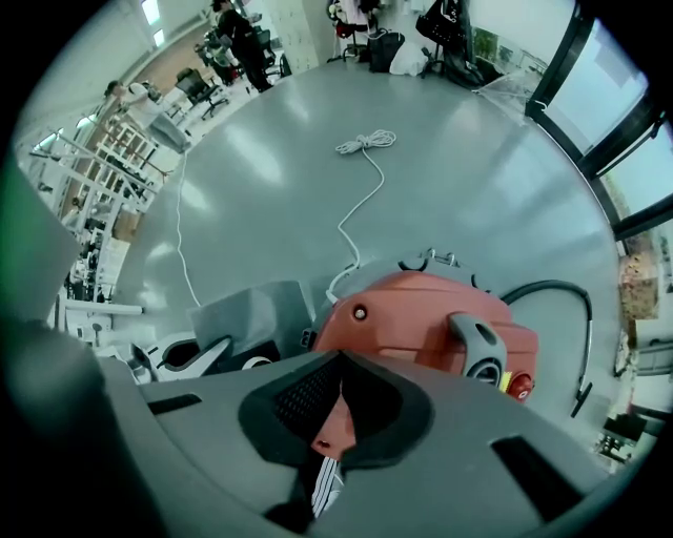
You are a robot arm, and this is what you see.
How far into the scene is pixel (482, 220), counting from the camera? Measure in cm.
50.5
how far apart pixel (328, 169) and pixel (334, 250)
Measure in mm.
393
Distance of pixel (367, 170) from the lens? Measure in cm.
61.2
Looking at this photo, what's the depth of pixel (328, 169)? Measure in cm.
64.1
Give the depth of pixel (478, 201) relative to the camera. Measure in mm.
519
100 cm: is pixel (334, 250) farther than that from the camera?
Nope.
